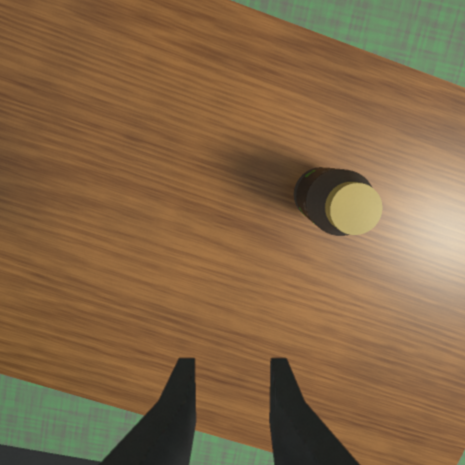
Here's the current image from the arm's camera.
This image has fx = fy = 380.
Getting the fingertips onto the bottle seen at (338, 201) requires moving 5.9 cm to the right, 5.2 cm up and 10.4 cm forward.
Getting the fingertips onto the surface at (370, 445) requires moving 12.7 cm to the right, 19.0 cm down and 20.7 cm forward.
